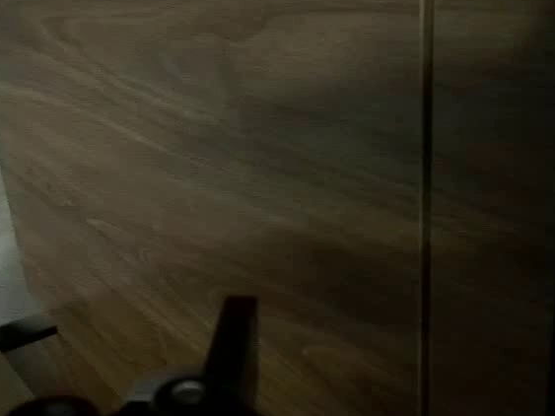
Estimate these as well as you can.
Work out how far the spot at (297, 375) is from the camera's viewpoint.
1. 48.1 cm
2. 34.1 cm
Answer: 2
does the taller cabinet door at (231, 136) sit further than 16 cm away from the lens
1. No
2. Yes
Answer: 2
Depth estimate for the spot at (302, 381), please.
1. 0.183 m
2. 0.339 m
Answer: 2
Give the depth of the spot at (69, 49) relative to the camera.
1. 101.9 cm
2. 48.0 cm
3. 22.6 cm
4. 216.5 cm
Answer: 2
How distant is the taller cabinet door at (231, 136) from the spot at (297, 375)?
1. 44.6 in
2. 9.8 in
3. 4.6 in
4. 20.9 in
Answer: 3
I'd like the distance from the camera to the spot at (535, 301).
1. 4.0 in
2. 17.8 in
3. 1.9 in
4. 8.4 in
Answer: 4
